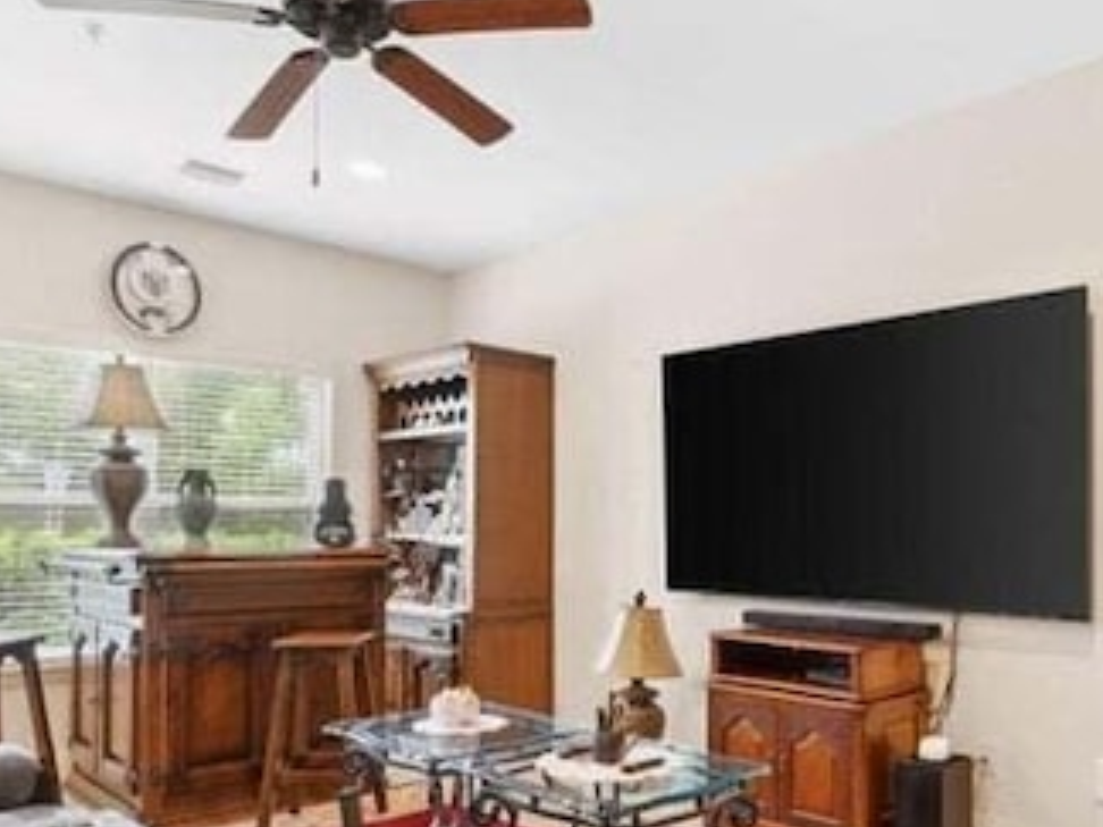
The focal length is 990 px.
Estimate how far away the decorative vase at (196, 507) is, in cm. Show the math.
Endpoints: (196, 467), (196, 548)
Real span: about 33.6 cm
Apparent span = 548 - 467 = 81 px
Depth = focal length * real span / apparent span = 990 * 33.6 / 81 = 410.7 cm
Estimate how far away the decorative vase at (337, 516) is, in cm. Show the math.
Endpoints: (334, 475), (334, 549)
Real span: about 32.5 cm
Apparent span = 549 - 475 = 74 px
Depth = focal length * real span / apparent span = 990 * 32.5 / 74 = 434.8 cm
